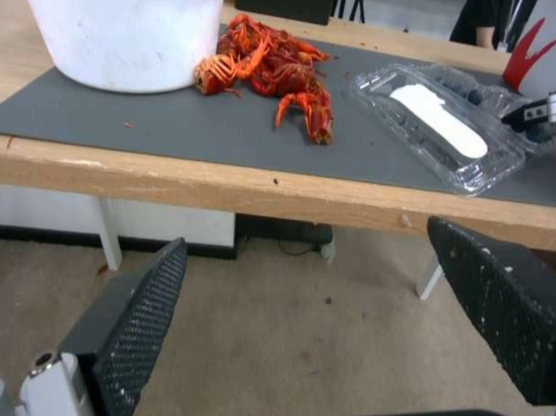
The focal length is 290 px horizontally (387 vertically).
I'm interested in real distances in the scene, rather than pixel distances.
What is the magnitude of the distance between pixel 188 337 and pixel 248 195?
84.8 centimetres

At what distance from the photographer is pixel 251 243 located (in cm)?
127.9

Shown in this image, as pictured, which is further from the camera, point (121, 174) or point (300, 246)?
point (300, 246)

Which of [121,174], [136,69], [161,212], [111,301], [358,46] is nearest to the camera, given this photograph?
[111,301]

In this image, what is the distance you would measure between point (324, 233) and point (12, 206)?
1.196 meters

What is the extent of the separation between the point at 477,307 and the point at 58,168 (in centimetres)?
27.9

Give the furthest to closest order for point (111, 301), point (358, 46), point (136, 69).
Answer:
point (358, 46) → point (136, 69) → point (111, 301)

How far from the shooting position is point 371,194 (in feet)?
0.867

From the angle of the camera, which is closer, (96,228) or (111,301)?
(111,301)

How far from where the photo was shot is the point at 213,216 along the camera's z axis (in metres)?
1.116

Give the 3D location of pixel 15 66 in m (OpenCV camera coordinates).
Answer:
(-0.286, -0.116, 0.319)

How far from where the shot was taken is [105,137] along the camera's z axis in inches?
10.16

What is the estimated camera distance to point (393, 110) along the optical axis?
0.352 meters

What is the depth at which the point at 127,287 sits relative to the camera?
8.8 centimetres

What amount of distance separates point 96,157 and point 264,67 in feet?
0.730

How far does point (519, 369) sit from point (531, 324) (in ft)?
0.036

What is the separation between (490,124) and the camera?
0.342m

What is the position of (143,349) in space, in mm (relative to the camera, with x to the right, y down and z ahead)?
(-40, 32, 87)

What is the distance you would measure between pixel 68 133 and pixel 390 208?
285 millimetres

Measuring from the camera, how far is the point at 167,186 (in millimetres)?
241

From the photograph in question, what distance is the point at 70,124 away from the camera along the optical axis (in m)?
0.261

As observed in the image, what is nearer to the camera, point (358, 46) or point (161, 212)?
point (358, 46)

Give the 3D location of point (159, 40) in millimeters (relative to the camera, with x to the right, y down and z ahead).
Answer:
(-119, -125, 292)
